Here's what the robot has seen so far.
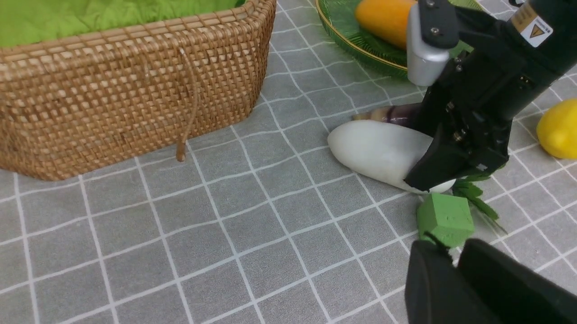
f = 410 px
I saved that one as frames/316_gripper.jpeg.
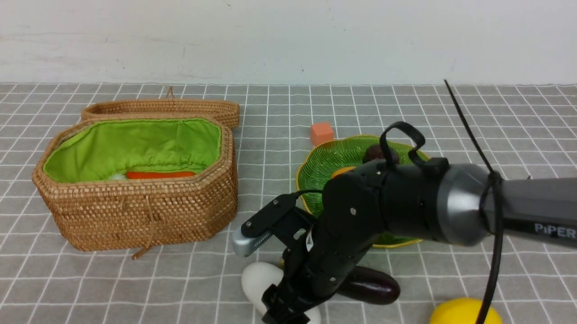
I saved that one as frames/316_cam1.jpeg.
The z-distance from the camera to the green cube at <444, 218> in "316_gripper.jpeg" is thirty-five centimetres.
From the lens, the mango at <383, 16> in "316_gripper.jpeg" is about forty-nine centimetres away.
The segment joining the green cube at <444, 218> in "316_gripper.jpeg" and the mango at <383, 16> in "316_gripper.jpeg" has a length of twenty-seven centimetres.
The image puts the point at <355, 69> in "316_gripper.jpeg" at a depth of fifty-three centimetres.
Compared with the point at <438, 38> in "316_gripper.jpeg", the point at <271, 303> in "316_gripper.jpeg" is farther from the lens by five centimetres.
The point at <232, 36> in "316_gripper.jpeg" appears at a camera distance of thirty-three centimetres.
